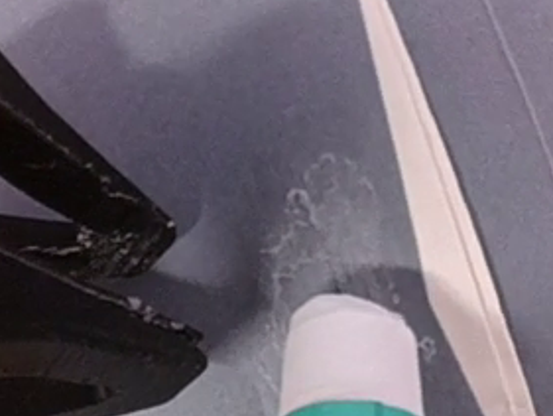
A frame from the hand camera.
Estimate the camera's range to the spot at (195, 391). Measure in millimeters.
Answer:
118mm.
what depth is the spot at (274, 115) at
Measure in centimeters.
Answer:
12cm.
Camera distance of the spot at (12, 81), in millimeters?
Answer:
87mm.
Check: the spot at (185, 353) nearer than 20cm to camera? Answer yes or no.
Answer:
Yes.
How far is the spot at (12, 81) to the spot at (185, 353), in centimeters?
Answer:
5cm.
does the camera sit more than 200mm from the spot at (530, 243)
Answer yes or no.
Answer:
No.
